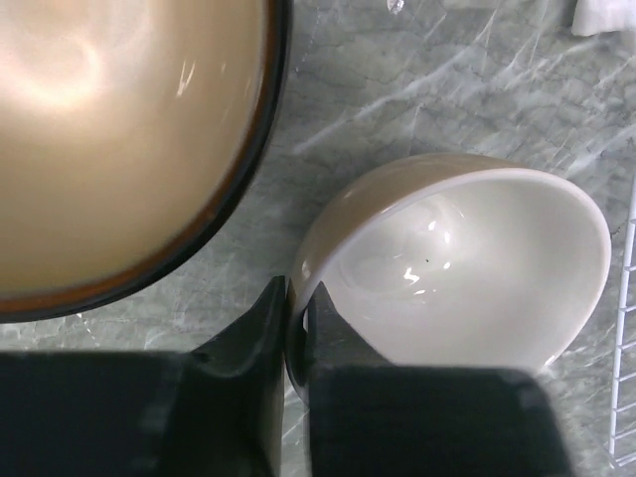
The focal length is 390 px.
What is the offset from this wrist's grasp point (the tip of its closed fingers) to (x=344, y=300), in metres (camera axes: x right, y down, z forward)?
(0.018, 0.009, 0.027)

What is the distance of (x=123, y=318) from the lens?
0.172 meters

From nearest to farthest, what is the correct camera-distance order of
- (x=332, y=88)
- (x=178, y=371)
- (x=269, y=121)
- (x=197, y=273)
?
(x=178, y=371) → (x=269, y=121) → (x=332, y=88) → (x=197, y=273)

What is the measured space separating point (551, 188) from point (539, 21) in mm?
86

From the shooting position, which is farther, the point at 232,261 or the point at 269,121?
the point at 232,261

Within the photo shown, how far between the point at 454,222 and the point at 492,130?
4.6 centimetres

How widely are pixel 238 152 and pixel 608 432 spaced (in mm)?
389

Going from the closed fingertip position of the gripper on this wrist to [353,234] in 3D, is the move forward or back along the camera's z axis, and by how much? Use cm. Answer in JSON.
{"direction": "back", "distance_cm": 4.0}

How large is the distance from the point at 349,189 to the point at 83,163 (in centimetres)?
9.3

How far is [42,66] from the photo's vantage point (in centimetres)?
9.9

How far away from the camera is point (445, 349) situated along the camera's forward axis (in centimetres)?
17.1

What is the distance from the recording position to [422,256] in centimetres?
17.9

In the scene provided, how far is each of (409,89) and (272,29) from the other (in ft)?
0.361

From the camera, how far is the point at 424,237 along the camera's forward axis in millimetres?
176

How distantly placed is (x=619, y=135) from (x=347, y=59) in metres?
0.148

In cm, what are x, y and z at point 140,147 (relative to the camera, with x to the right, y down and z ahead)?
(-4.6, -2.5, 10.2)

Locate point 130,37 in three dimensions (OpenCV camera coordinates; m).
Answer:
(-0.048, -0.052, 0.099)

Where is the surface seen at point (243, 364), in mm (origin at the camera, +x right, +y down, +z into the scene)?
(-13, 23, 72)

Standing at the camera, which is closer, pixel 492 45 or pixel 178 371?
pixel 178 371

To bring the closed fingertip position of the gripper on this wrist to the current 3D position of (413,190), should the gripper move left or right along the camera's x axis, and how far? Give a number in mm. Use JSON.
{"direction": "right", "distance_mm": 33}

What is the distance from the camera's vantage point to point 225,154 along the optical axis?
7.4cm

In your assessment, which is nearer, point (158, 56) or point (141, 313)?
point (158, 56)

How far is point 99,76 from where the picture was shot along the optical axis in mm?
102

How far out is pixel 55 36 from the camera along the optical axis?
0.097 metres

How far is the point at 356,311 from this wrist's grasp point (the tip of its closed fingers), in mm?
41

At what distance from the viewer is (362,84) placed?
0.153 meters

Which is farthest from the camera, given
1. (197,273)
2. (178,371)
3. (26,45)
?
(197,273)
